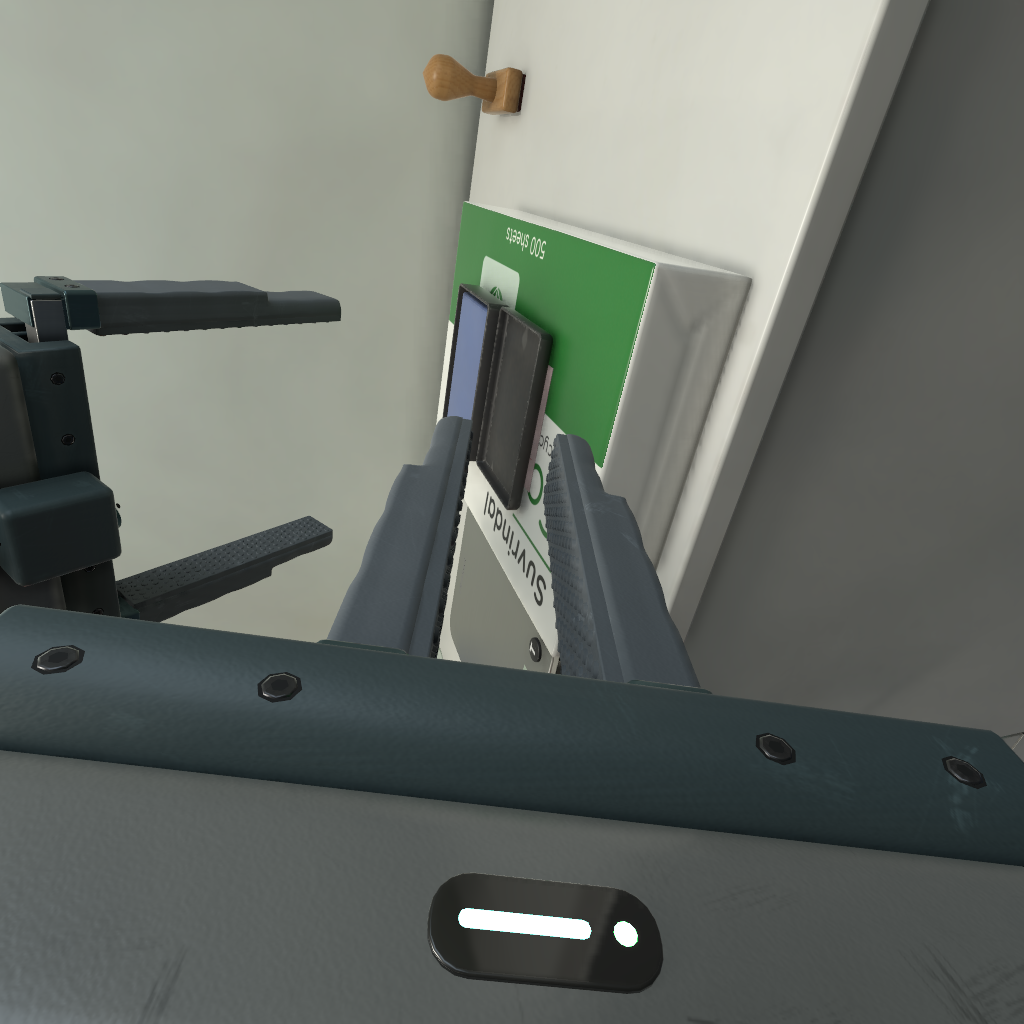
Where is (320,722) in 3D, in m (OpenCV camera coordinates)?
(-0.021, 0.023, 0.067)

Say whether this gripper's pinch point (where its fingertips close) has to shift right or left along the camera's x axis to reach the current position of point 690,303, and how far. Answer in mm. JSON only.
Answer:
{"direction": "right", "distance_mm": 78}

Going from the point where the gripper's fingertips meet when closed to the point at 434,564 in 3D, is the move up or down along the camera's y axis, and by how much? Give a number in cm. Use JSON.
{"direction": "down", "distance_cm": 2.7}

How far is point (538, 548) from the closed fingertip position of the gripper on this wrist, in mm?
163

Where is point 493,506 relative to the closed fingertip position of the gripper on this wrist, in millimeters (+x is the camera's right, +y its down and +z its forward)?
(-12, 14, 230)

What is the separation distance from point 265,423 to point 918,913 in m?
0.733

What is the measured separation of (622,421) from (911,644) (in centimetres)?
33.5

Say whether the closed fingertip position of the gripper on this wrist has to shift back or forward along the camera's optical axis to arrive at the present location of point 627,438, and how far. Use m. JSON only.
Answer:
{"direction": "forward", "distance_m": 0.084}

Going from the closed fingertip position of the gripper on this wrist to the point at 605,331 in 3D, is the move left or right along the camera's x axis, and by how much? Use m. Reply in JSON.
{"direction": "right", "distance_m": 0.045}

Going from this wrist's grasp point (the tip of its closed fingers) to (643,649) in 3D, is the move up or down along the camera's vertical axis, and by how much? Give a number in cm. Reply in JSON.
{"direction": "down", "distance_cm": 4.1}

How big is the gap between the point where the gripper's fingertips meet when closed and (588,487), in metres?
0.049

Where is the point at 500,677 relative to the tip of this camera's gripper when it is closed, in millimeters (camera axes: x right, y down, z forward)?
(-1, 38, -130)

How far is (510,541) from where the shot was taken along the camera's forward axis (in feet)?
1.335

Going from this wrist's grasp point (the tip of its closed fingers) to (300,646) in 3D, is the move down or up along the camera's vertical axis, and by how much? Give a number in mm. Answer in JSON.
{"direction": "down", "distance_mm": 34}

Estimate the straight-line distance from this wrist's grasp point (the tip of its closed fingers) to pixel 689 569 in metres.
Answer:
0.157

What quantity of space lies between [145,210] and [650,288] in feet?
1.765

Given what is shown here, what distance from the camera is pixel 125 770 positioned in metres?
0.058

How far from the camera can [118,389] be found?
0.639 m

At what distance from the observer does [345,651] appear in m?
0.077

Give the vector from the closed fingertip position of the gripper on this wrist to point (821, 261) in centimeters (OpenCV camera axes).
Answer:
(12.9, -8.7, 5.1)
